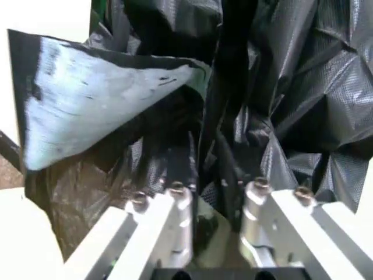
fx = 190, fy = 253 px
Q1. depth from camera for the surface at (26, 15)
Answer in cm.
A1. about 33.2 cm

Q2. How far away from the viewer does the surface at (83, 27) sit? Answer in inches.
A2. about 11.8 in

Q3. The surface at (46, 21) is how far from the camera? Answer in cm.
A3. about 32.2 cm

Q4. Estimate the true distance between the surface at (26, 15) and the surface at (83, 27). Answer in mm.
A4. about 127 mm

